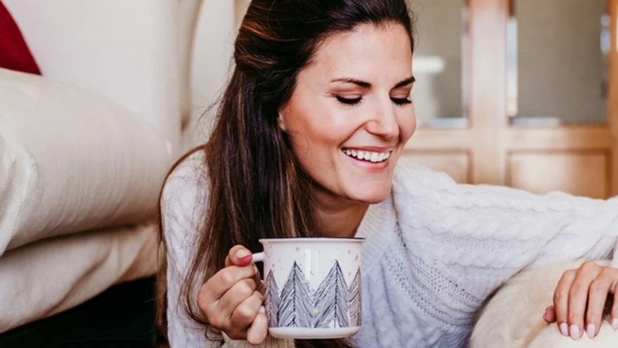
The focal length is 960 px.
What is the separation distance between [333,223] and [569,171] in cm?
451

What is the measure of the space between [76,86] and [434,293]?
3.52 feet

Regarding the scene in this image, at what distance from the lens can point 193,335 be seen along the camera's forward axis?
1569mm

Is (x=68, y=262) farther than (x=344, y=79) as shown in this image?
Yes

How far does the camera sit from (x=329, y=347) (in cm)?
169

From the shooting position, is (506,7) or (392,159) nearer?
(392,159)

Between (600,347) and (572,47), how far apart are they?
16.0ft

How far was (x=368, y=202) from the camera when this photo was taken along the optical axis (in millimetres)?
1519

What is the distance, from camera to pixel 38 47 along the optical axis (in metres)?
2.77

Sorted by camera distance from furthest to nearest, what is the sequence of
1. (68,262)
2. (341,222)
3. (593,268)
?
(68,262) → (341,222) → (593,268)

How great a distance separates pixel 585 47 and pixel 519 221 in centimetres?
450

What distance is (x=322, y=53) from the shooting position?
59.0 inches

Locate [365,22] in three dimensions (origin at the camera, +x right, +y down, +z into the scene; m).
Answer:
(0.09, -0.24, 1.51)

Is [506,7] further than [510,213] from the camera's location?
Yes

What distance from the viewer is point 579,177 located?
19.3 feet

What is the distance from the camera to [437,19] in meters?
6.06

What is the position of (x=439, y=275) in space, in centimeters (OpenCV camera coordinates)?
(24, 18, 172)

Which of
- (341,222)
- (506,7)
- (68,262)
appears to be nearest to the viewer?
(341,222)

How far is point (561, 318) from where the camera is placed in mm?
1378

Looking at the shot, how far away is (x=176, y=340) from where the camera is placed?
1.59 meters

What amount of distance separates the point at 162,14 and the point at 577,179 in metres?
3.76

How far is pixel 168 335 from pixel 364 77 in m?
0.56

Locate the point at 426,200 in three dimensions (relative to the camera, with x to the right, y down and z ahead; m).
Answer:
(0.21, 0.05, 1.70)
